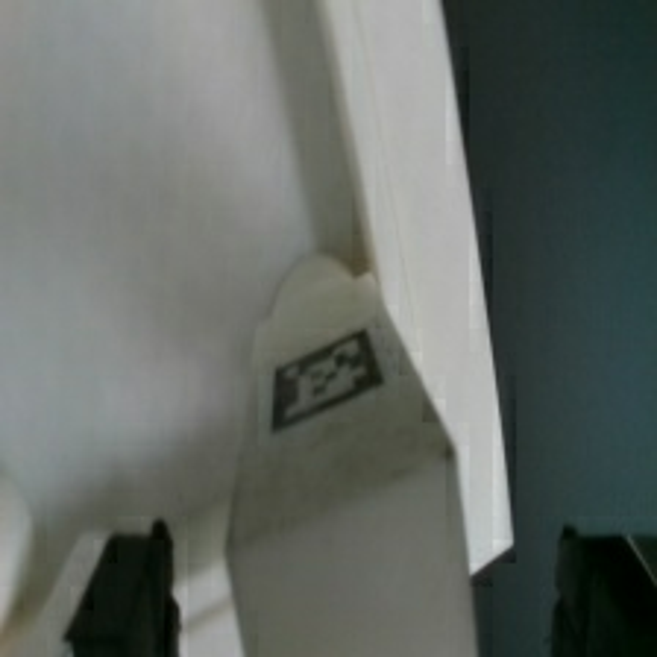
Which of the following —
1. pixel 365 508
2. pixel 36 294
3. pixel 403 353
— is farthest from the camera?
pixel 36 294

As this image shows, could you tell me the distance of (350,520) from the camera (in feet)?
0.203

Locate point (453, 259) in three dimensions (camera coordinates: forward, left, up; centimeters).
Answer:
(12.8, -3.3, 1.0)

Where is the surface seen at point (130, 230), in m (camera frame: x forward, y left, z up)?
(0.142, 0.062, 0.016)

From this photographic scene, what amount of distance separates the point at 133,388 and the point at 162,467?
0.018 metres

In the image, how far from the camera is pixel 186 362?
0.491 ft

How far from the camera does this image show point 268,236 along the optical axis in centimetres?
14.7

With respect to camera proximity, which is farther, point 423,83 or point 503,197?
point 503,197

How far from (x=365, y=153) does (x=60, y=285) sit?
0.314ft

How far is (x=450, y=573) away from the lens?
6.5cm

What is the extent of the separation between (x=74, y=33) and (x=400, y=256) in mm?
99

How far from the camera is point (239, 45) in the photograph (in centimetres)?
13.8

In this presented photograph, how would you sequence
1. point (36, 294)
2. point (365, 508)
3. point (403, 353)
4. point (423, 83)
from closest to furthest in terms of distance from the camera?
point (365, 508) < point (403, 353) < point (423, 83) < point (36, 294)

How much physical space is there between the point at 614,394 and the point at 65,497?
7.56 inches

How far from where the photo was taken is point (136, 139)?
13.9 centimetres

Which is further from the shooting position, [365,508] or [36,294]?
[36,294]

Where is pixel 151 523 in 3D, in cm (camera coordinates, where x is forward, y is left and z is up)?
(15.6, 6.1, -3.8)

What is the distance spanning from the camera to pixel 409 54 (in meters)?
0.119

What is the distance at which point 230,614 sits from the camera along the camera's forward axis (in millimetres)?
136

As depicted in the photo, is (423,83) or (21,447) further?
(21,447)

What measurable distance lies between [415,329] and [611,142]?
0.278 feet

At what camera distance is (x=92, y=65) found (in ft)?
0.441

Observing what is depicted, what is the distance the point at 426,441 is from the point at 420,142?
68mm
